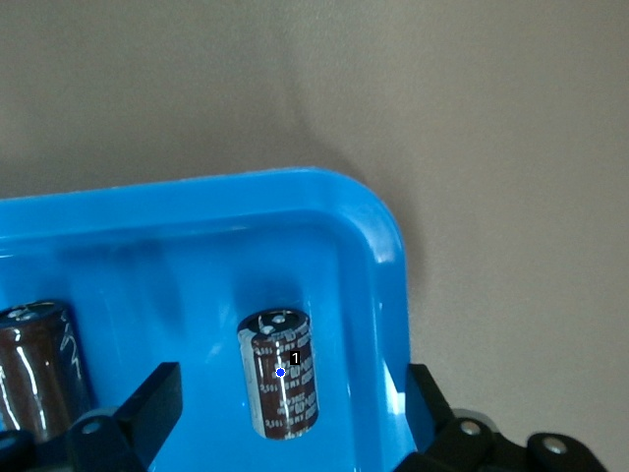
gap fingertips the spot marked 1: 2 centimetres
